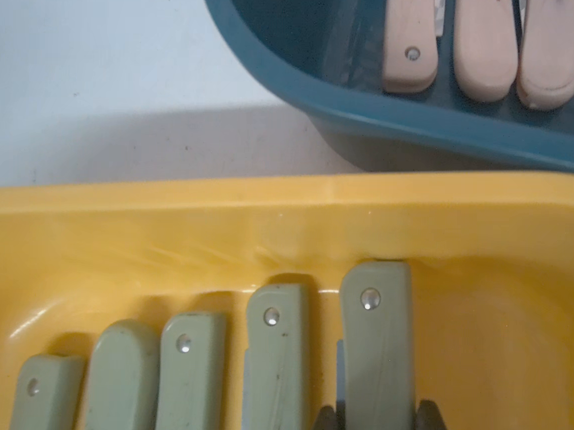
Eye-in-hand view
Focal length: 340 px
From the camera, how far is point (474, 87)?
11.7 cm
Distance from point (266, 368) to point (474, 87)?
11.7 cm
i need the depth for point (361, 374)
8.0 cm
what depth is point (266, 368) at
10.1 cm
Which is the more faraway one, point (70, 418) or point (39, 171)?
point (39, 171)
